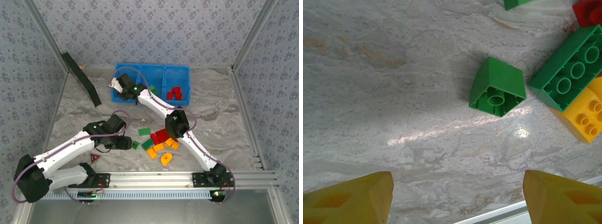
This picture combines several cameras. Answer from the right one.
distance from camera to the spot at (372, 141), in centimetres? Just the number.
15.0
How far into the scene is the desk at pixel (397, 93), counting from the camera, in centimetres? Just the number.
14.3
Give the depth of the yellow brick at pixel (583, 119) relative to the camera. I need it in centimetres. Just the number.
16.0
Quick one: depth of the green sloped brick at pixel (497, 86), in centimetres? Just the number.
12.4
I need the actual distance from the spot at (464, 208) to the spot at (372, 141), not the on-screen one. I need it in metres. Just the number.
0.115
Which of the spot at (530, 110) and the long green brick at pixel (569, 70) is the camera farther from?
spot at (530, 110)
